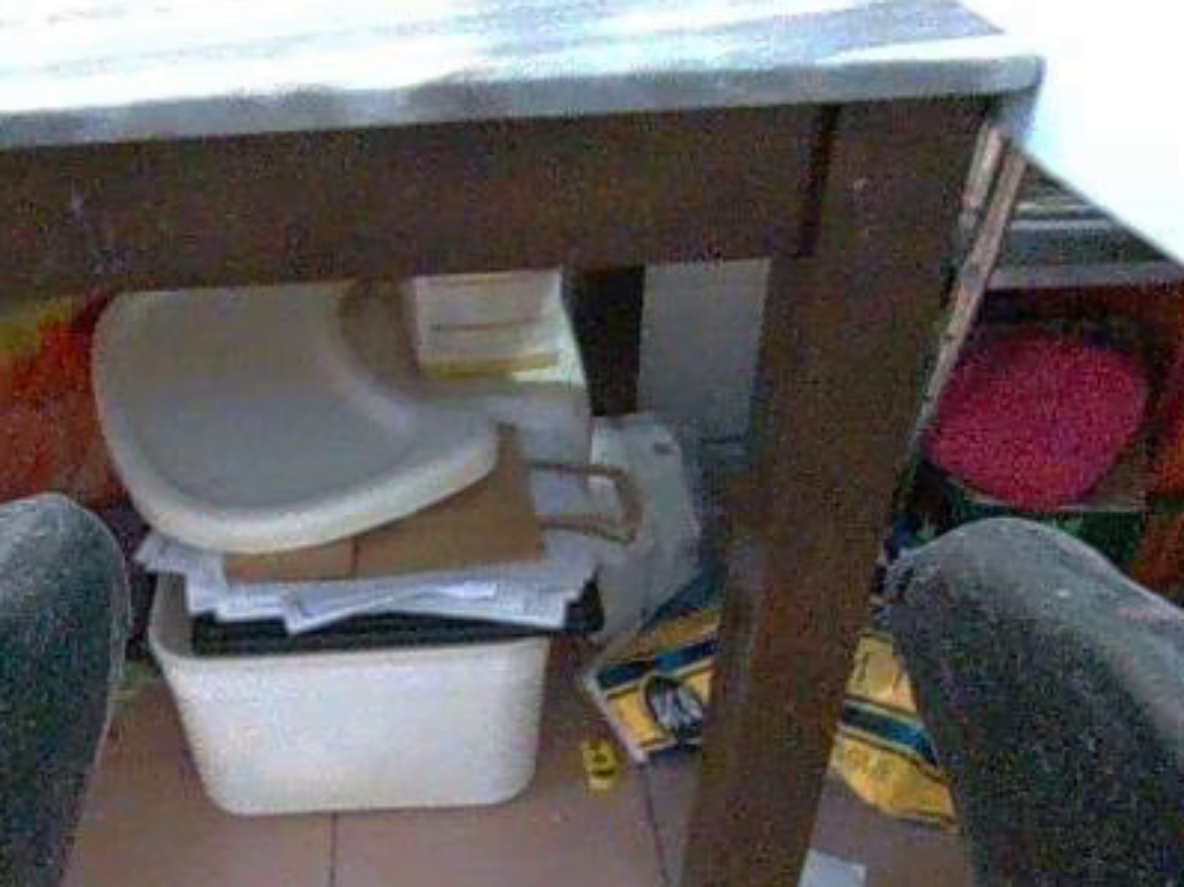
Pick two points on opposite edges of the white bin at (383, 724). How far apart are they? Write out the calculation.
Real span ≈ 30.3 cm
Opposite edges: (173, 691), (537, 748)
Apparent span = √((537 − 173)² + (748 − 691)²) = 368 px
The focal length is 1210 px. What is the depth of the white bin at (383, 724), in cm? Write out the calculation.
Distance = focal length × real span / apparent span = 1210 × 30.3 / 368 = 99.6 cm
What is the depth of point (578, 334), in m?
1.16
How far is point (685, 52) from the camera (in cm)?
45.3
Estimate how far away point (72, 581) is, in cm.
9.0
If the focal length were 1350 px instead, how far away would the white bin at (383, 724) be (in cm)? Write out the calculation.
Distance = focal length × real span / apparent span = 1350 × 30.3 / 368 = 111.2 cm
